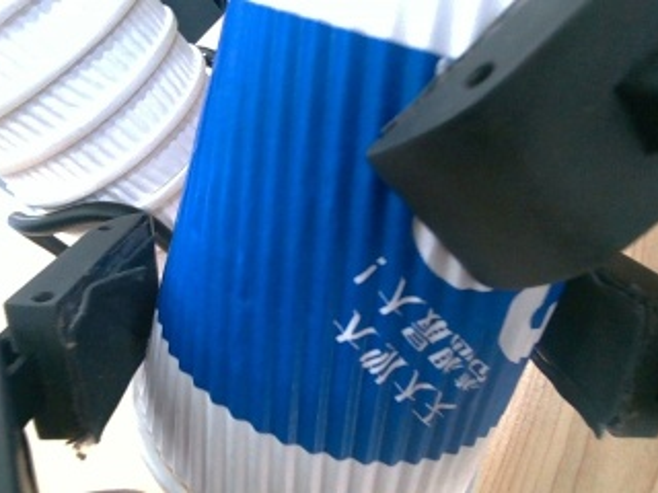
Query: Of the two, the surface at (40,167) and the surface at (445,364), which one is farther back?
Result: Looks like the surface at (40,167).
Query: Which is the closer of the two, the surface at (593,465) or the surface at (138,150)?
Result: The surface at (138,150) sits closer.
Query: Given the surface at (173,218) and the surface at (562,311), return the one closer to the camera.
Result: That's the surface at (562,311).
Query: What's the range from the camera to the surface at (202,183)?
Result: 6.5 cm or so.
